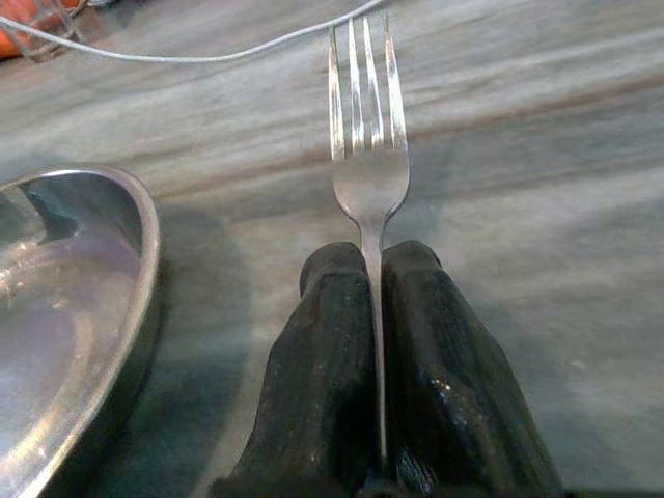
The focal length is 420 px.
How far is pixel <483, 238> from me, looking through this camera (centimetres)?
Roughly 11.0 centimetres
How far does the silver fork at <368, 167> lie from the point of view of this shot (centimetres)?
Roughly 13.1 centimetres
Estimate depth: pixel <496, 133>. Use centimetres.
Roughly 13.5 centimetres
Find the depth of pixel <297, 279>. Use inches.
Roughly 4.6 inches
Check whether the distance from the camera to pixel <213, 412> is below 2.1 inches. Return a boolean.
False
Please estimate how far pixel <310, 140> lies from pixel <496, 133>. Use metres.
Roughly 0.067 metres
